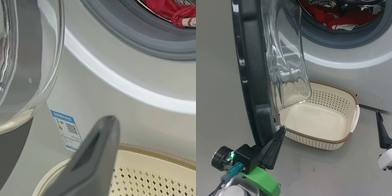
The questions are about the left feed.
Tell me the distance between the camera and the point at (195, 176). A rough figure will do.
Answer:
47 cm
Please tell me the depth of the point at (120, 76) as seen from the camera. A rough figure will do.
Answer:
52 cm
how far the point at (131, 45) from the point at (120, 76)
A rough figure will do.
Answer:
6 cm
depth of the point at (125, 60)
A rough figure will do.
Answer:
49 cm
